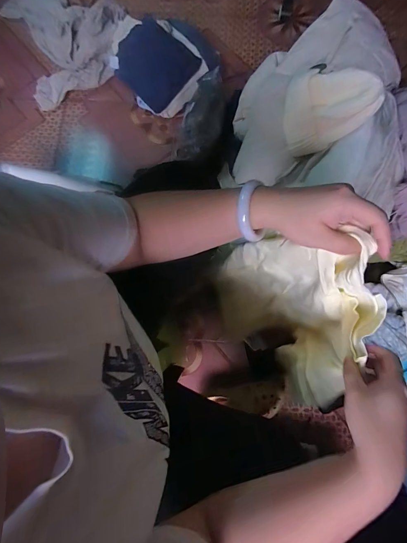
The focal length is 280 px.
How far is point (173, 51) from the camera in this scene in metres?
0.947

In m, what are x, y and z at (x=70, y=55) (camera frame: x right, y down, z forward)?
(-0.489, -0.810, 1.055)

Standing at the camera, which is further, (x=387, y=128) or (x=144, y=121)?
(x=144, y=121)

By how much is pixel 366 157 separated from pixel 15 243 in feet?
2.258

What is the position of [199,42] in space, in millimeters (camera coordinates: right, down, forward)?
(-12, -890, 1038)

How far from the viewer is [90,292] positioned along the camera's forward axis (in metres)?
0.290

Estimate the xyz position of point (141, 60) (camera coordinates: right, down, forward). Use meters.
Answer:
(-0.223, -0.777, 1.008)

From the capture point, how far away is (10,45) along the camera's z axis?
1197 millimetres

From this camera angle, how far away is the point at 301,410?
2.579 feet

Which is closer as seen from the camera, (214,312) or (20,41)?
(214,312)

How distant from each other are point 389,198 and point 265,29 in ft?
2.958

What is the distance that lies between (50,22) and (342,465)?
161.2 centimetres

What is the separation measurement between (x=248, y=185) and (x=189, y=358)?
64.9cm

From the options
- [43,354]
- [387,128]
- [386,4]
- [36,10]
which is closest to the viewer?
[43,354]

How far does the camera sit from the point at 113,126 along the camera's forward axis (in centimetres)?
102.5

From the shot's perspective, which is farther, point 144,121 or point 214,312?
point 144,121

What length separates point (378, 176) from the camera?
0.601 metres

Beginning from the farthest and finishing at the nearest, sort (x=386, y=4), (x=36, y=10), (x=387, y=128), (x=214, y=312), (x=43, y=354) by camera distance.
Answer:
1. (x=36, y=10)
2. (x=386, y=4)
3. (x=214, y=312)
4. (x=387, y=128)
5. (x=43, y=354)

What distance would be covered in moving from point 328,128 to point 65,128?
0.926 meters

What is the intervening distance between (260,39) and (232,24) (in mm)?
122

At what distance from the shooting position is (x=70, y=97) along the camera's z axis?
1045 mm

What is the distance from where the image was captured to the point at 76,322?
26.4cm

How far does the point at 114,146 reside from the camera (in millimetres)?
1024
